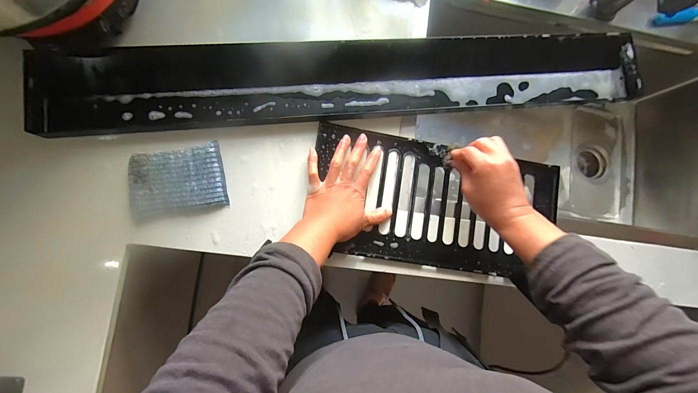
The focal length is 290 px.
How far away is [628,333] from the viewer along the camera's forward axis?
251 mm

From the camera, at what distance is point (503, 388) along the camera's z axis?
20.8 centimetres

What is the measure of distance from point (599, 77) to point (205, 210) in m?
0.670

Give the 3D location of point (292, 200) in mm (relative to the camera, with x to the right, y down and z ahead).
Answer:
(-82, 6, 429)

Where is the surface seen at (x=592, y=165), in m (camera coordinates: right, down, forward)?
(0.616, -0.079, 0.744)

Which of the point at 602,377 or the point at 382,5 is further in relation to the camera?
the point at 382,5

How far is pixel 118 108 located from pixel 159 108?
0.179ft

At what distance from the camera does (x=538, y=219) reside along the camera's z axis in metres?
0.342

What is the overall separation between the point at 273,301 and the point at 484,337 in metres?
1.101

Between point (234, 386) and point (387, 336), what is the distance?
18.0cm

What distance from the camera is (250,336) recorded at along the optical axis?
0.224 metres

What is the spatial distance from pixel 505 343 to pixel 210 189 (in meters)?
1.095

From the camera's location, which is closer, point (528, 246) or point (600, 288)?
point (600, 288)

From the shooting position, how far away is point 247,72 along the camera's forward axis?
0.429m

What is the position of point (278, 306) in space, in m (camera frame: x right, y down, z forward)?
(-0.061, 0.096, 0.255)

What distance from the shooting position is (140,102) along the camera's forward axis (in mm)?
420

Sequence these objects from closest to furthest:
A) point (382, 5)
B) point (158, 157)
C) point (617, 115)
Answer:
point (158, 157)
point (382, 5)
point (617, 115)

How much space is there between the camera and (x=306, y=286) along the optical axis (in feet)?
0.953

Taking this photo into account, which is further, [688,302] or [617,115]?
[617,115]

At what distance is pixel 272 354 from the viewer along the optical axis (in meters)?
0.231

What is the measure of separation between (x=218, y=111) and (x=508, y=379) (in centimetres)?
45.3

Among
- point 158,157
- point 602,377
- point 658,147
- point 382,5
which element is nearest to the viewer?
point 602,377

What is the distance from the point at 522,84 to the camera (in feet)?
1.583
